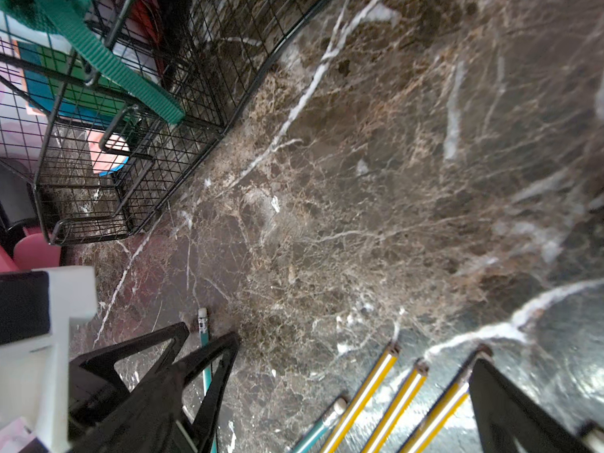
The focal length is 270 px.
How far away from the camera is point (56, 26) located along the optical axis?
12.3 cm

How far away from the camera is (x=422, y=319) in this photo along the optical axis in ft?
0.467

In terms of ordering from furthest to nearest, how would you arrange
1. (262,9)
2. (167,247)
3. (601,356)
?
(167,247) → (262,9) → (601,356)

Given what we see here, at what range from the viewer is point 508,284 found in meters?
0.120

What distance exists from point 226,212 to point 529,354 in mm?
207

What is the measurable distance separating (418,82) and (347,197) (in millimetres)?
67

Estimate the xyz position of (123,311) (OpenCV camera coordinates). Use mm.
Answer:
(-224, 99, 343)

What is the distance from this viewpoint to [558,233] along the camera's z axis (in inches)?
4.32

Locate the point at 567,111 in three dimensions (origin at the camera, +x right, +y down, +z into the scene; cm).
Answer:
(10.9, -4.4, 10.6)

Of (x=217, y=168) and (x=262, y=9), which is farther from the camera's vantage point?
(x=217, y=168)

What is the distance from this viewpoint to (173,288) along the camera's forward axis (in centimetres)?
27.5

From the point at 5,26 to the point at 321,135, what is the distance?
15.7cm

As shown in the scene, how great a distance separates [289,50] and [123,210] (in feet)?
0.844

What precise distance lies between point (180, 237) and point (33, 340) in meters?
0.138

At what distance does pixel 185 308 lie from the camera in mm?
266

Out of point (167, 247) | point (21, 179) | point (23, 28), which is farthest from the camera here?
point (21, 179)

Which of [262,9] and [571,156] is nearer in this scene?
[571,156]

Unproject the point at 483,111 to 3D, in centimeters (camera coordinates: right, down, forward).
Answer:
(8.4, -5.0, 12.2)

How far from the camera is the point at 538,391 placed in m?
0.116

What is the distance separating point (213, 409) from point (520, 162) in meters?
0.230

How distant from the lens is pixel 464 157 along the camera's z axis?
5.01 inches

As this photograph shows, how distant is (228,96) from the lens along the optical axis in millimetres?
213

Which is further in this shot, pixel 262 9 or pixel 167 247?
pixel 167 247
